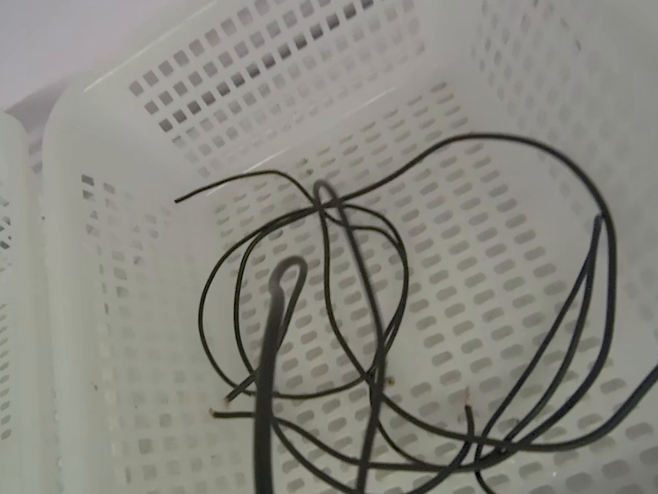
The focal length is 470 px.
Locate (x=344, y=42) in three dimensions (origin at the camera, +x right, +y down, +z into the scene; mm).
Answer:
(8, -113, 283)

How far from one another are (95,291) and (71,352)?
0.031 meters

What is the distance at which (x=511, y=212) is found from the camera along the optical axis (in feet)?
0.843

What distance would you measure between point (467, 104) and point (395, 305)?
0.120m

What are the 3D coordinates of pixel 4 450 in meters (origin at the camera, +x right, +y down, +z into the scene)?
(-0.226, 0.132, 0.309)

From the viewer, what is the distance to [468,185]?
0.269 metres

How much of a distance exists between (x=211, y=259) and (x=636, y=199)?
0.223 meters

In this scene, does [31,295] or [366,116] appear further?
[366,116]

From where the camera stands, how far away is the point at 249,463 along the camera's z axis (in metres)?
0.250

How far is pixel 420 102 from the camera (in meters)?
0.299

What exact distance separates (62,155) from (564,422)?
27.7cm

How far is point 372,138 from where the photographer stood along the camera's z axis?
301 millimetres

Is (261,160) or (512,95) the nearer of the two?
(512,95)

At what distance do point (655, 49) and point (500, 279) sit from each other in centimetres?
11.2

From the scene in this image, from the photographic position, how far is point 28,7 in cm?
26.8

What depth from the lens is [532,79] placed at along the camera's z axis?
0.239 metres

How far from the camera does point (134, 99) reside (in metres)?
0.269

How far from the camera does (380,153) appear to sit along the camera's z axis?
0.295 metres

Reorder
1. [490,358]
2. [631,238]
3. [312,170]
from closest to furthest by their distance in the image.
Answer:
[631,238]
[490,358]
[312,170]

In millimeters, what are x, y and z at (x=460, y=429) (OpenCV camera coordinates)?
(62, 81, 231)

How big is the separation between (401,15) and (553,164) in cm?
11.6

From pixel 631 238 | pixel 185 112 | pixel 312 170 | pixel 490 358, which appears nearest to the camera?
pixel 631 238
